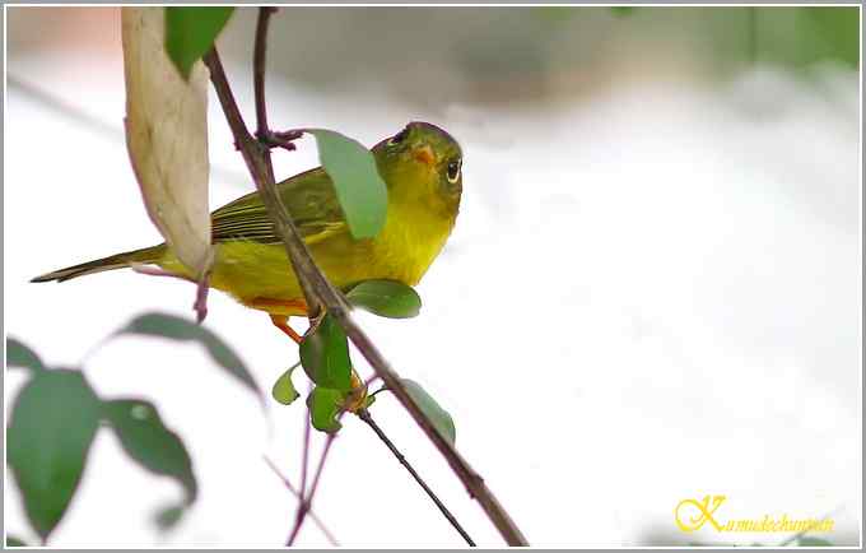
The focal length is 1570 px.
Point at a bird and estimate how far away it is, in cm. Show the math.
Position in the image: (325, 228)
Endpoints: (35, 282), (459, 190)
Span in the image = sqrt((459 - 35)**2 + (282 - 190)**2) = 434 px
True span ~ 9.6 cm
Distance = focal length * true span / span in the image = 1570 * 9.6 / 434 = 34.7 cm
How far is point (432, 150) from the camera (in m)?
0.364
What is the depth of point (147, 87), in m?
0.226
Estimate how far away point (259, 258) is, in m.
0.335
